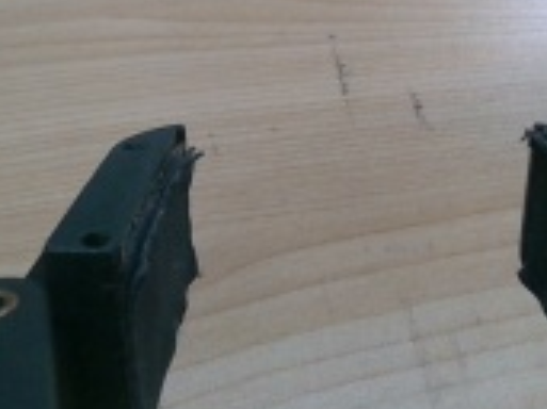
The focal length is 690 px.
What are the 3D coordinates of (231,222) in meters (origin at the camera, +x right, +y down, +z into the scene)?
(-0.011, 0.004, 0.190)

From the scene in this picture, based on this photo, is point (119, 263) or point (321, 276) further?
point (321, 276)

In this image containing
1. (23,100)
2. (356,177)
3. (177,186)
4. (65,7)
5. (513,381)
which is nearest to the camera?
(177,186)

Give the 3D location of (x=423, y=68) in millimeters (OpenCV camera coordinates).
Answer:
(49, -45, 222)

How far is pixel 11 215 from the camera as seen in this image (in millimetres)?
193

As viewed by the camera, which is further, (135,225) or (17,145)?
(17,145)

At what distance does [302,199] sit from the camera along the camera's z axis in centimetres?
19.3

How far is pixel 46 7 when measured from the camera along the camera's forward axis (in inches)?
9.69

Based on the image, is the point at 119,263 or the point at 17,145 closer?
the point at 119,263

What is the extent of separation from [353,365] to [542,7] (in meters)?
0.151

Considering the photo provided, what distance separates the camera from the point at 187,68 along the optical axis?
0.226 metres

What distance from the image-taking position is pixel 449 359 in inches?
6.51

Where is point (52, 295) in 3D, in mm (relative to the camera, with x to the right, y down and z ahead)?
(-23, 9, 72)

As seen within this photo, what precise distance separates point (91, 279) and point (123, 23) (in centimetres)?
18.6

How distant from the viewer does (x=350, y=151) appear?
203 millimetres

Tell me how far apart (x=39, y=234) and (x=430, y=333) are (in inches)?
4.14

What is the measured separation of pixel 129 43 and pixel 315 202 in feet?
0.299

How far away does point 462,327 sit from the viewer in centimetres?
17.0

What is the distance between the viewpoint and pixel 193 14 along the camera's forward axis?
241 millimetres

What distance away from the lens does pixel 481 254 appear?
0.596 ft

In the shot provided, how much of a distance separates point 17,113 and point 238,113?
6.9 centimetres

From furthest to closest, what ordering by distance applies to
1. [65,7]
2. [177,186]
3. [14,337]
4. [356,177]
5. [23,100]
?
1. [65,7]
2. [23,100]
3. [356,177]
4. [177,186]
5. [14,337]
